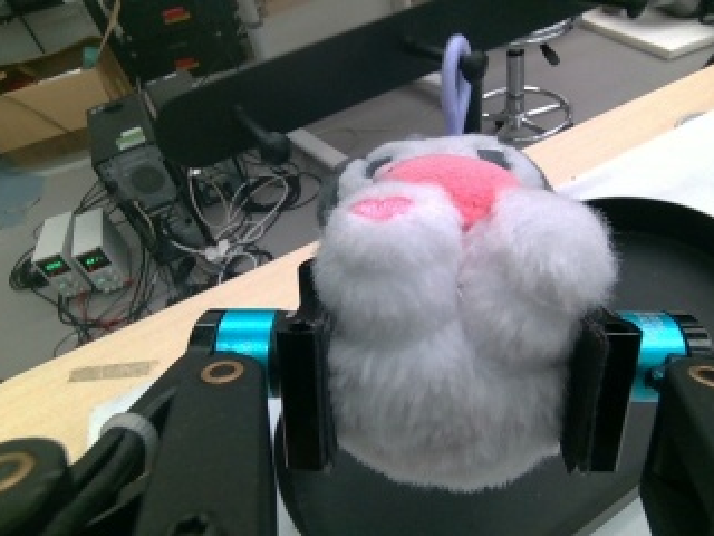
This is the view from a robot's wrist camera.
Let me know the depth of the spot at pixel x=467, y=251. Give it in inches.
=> It's about 3.2in away.
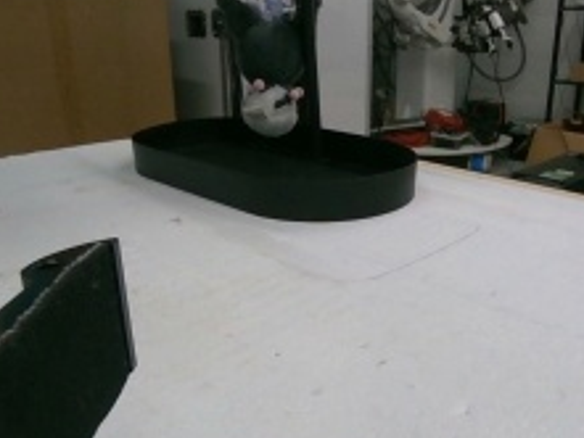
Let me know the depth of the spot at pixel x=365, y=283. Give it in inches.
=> It's about 12.1in away.
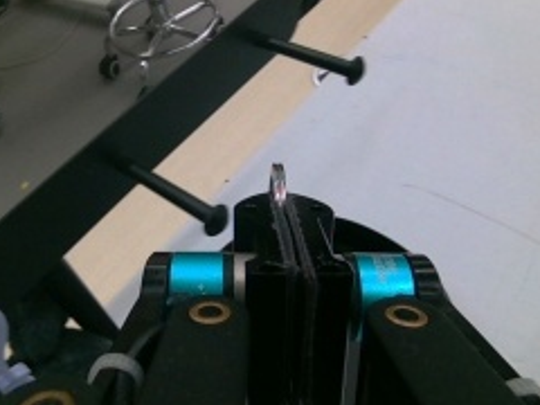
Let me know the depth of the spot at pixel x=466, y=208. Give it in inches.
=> It's about 13.5in away.
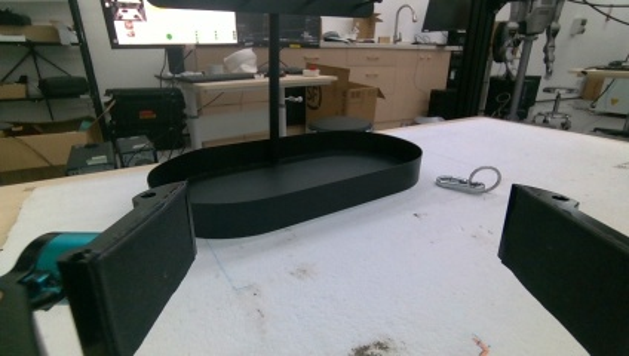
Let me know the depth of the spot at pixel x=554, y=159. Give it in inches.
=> It's about 17.2in away.
